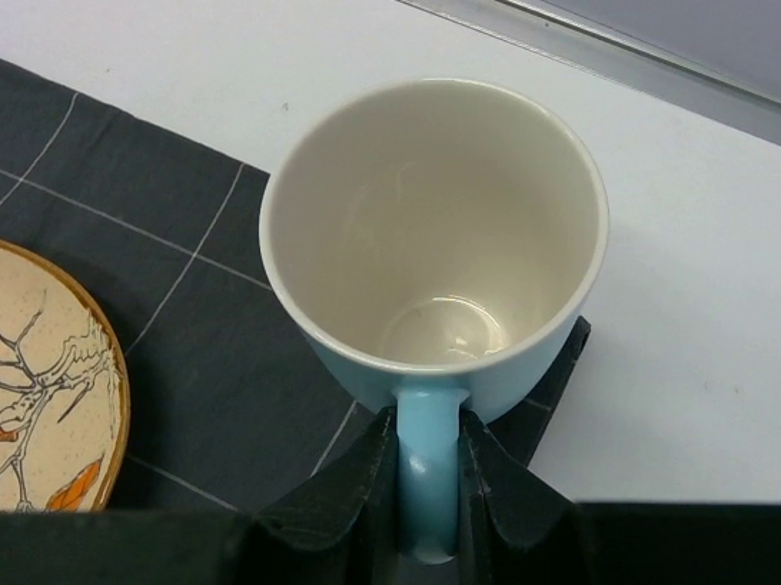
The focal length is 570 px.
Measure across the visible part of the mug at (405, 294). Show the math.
Physical size ≈ 7.7 cm
Opposite edges: (260, 219), (547, 368)
Apparent size = √((547 - 260)² + (368 - 219)²) = 323 px
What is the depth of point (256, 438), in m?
0.230
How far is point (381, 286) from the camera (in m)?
0.187
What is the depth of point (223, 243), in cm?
25.8
